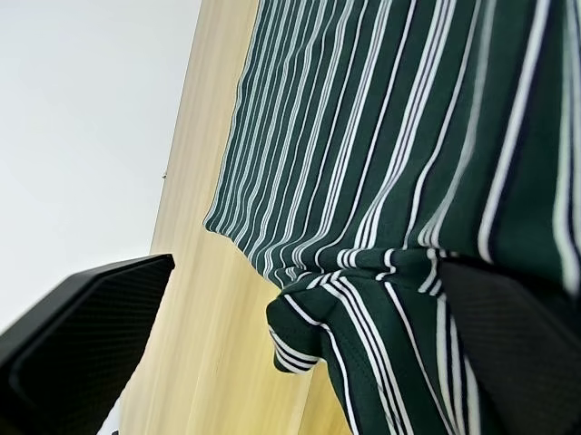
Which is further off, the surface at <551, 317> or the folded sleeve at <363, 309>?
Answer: The folded sleeve at <363, 309> is further.
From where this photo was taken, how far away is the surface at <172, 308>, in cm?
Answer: Its depth is about 41.0 cm.
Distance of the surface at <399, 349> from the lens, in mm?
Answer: Looks like 80 mm.
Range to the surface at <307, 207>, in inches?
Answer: The surface at <307, 207> sits about 7.1 in away.
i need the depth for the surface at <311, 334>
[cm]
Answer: It's roughly 10.3 cm from the lens.
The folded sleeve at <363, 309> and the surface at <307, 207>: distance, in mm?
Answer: Roughly 101 mm.
